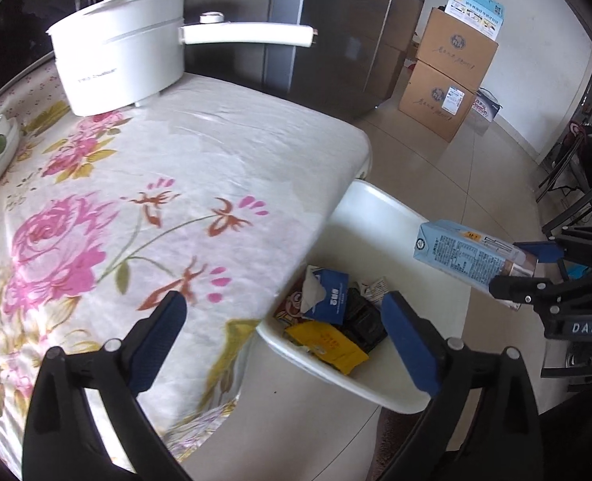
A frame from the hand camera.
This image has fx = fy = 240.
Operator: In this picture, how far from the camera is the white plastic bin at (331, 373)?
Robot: 17.8cm.
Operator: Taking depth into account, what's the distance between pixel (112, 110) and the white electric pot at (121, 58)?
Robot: Around 9.4cm.
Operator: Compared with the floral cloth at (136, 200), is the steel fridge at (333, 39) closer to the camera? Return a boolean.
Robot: false
